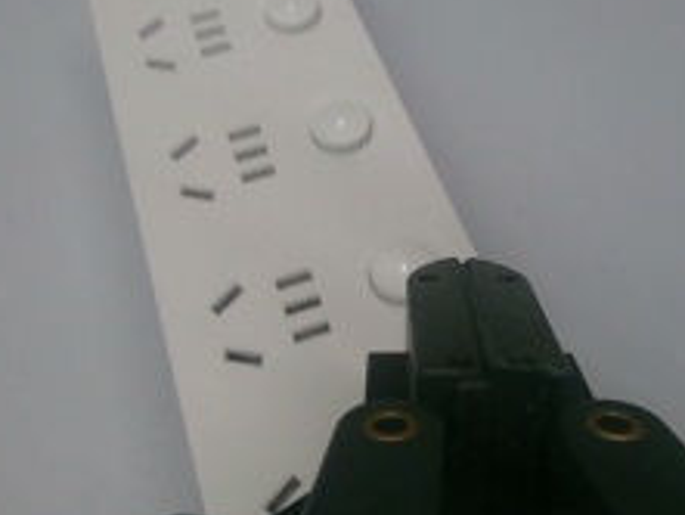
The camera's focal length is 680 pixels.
how far the spot at (x=444, y=234) from the spot at (x=153, y=122)
1: 152 millimetres
2: 107 millimetres
3: 75 millimetres
4: 52 millimetres
3

From the viewpoint of this shot, is the spot at (x=444, y=234) under 300 millimetres away?
1: Yes
2: No
1

Tell me how far into the scene the spot at (x=683, y=435) sits, measured from the camera.
1: 152 millimetres
2: 238 millimetres
1

is the spot at (x=258, y=398) behind the spot at (x=153, y=122) depth-wise
1: No
2: Yes
1

